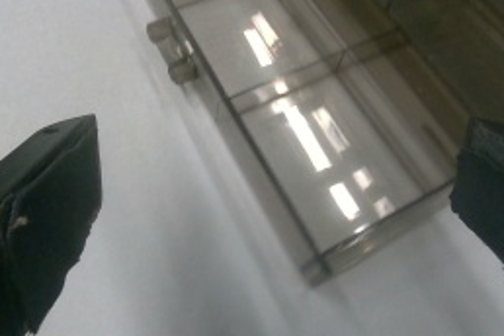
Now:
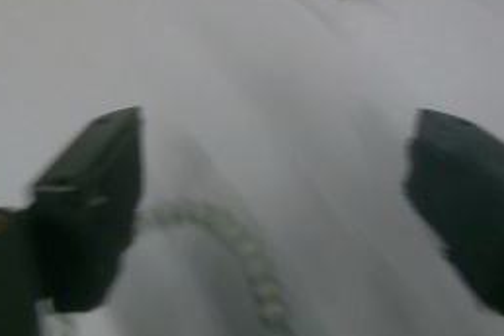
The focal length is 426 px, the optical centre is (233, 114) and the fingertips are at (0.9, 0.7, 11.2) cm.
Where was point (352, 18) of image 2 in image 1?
[314, 321]
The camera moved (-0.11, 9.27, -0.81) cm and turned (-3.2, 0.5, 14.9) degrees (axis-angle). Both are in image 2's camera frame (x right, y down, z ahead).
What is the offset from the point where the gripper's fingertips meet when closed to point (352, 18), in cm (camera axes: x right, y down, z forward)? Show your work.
In image 1: (314, 321)
Lens distortion: small
Without the rotation = (314, 321) rotated by (3.2, -0.5, -14.9) degrees = (355, 266)
Disparity in y = 266 - 18 = 248 px
Pixels from centre = 266 - 114 = 152 px
Depth = (focal length · move down - pixels from centre · move ahead) / disparity = (426 · 9.27 - 152 · (-0.81)) / 248 = (3949.02 - (-123.12)) / 248 = 4072.14 / 248 = 16.4 cm
Right of the camera = (x - centre x) · depth / focal length = (352 - 233) · 16.4 / 426 = 4.6 cm
Down from the camera = (y - centre y) · depth / focal length = (18 - 114) · 16.4 / 426 = -3.7 cm
From the fingertips = (right, down, depth) - fingertips = (4.6, -3.7, 16.4) - (0.9, 0.7, 11.2) = (3.7, -4.4, 5.2) cm
Between the fingers? no
